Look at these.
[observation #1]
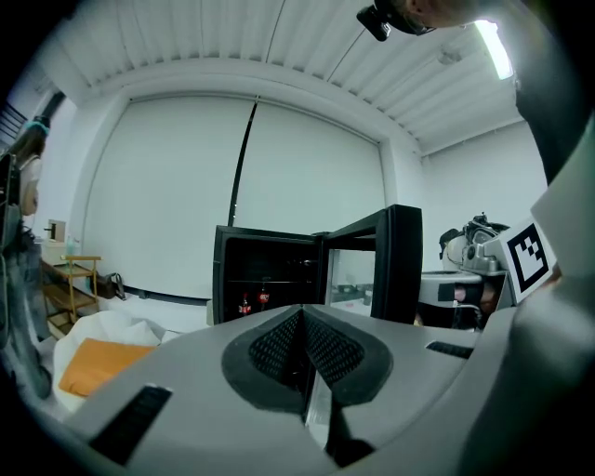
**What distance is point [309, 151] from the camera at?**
Measured from the camera, point [309, 151] is 1.36 metres away.

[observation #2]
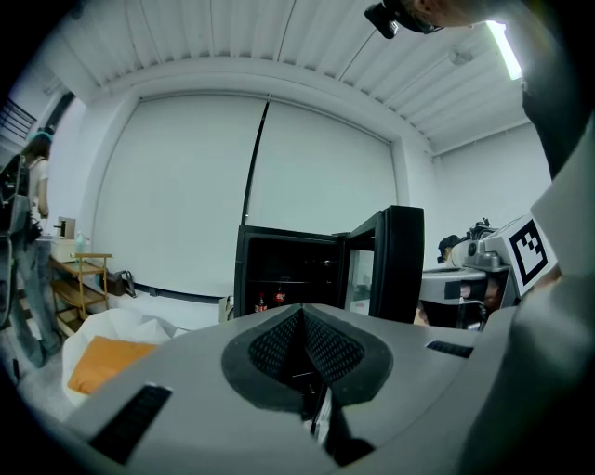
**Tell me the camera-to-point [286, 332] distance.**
The camera sees point [286, 332] at a depth of 0.08 metres.

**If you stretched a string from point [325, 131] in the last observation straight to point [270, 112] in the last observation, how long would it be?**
The vector from point [325, 131] in the last observation to point [270, 112] in the last observation has a length of 0.63 metres.

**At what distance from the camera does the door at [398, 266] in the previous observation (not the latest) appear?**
Seen from the camera, the door at [398, 266] in the previous observation (not the latest) lies at a depth of 0.12 metres.

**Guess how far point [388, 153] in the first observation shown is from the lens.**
Seen from the camera, point [388, 153] in the first observation shown lies at a depth of 1.64 metres.

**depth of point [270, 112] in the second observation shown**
From where the picture was taken, point [270, 112] in the second observation shown is about 1.18 metres away.

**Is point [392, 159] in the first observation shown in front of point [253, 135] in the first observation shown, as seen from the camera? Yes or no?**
No.

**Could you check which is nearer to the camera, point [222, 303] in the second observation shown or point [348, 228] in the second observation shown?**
In the depth comparison of point [222, 303] in the second observation shown and point [348, 228] in the second observation shown, the closer one is point [222, 303] in the second observation shown.

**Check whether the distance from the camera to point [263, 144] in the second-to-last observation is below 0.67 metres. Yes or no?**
No.

